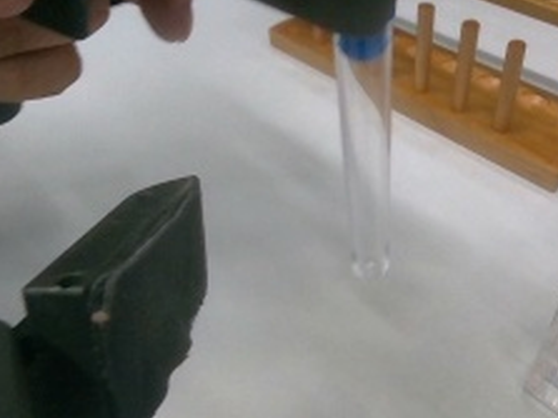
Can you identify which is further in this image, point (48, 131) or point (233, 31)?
point (233, 31)

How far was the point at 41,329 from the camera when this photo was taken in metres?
0.07

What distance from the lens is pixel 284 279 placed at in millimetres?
265

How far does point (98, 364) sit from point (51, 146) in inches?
12.33

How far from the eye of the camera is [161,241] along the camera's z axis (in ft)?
0.27

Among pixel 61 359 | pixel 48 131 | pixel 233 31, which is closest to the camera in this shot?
pixel 61 359

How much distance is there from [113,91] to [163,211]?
0.33 metres

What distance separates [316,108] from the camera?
359 mm

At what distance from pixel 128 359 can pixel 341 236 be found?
0.691 ft

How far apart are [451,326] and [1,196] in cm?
25.4

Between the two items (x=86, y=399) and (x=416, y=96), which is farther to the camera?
(x=416, y=96)

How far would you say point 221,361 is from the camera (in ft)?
0.78

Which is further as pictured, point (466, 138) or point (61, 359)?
point (466, 138)

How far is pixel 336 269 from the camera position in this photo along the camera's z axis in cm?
26.5

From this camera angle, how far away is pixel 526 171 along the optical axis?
28.9 centimetres

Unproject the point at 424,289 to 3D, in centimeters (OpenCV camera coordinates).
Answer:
(6.9, 3.8, 25.1)

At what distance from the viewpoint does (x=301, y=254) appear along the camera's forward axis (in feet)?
0.90

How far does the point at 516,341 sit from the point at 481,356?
18 mm

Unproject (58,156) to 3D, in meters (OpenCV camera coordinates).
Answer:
(-0.130, -0.032, 0.348)

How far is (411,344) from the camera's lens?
0.23 meters

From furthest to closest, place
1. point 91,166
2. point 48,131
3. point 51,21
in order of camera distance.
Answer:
1. point 48,131
2. point 91,166
3. point 51,21

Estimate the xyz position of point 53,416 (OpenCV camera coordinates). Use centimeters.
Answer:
(-2.8, 2.6, 7.5)

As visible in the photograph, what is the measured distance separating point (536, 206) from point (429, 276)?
78 millimetres
